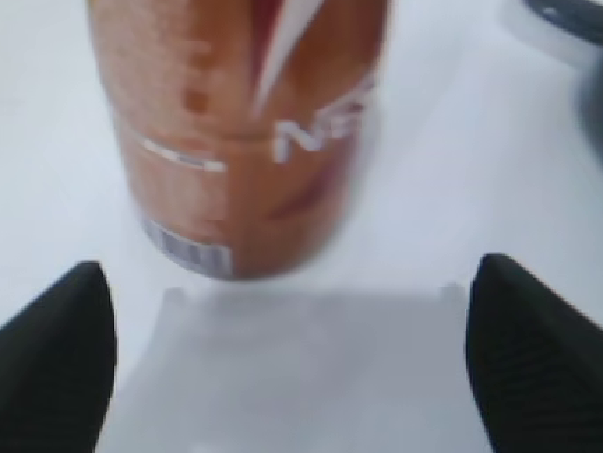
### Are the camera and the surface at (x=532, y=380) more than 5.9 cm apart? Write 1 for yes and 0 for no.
1

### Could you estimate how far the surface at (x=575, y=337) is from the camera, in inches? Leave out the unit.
3.6

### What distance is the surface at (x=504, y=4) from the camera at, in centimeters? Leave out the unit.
25.0

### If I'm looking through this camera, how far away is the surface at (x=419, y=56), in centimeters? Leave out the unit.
23.2

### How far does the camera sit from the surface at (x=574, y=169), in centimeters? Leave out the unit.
20.2

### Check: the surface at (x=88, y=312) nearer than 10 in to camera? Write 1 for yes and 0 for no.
1

